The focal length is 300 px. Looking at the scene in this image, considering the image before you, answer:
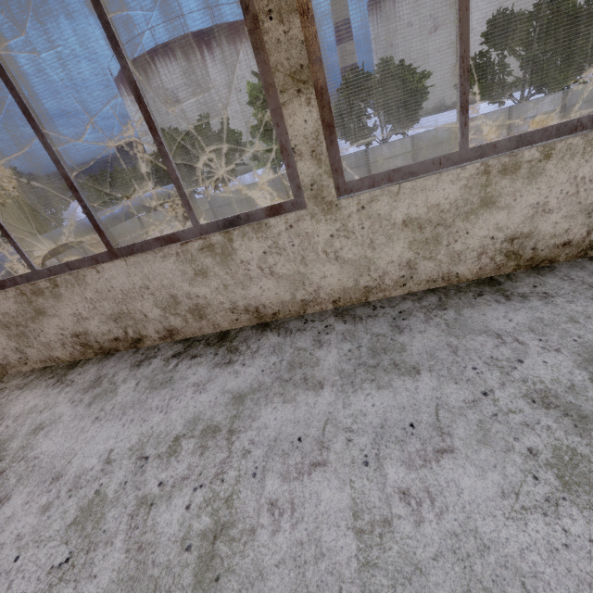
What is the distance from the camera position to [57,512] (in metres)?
1.45

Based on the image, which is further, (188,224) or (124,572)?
(188,224)

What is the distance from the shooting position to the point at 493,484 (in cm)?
106

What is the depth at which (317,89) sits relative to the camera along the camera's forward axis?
1656mm

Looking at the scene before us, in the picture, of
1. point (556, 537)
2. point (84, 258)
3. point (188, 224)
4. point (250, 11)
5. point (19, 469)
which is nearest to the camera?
point (556, 537)

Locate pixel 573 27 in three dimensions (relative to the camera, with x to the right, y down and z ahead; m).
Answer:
(15.25, -14.84, 16.34)

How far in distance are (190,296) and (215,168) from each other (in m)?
23.6

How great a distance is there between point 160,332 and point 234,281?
2.85 feet

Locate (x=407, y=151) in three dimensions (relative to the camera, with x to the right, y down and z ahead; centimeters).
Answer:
(726, -951, 1945)

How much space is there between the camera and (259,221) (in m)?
2.02

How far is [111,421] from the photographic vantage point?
1914 millimetres

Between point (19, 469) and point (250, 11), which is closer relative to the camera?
point (250, 11)

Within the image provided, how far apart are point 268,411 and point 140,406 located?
3.10 ft

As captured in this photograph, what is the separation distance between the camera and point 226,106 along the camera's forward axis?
2869 inches

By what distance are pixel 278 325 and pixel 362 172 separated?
20.5 metres

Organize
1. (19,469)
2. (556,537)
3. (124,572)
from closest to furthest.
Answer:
(556,537) → (124,572) → (19,469)

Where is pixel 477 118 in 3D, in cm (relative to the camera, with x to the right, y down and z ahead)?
(1122, -1104, 1836)

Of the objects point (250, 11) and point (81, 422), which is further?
point (81, 422)

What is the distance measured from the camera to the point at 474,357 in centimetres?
156

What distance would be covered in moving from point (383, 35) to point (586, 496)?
349ft

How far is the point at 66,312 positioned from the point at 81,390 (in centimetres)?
68

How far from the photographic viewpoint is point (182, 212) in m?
17.4

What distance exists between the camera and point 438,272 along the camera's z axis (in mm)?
2135
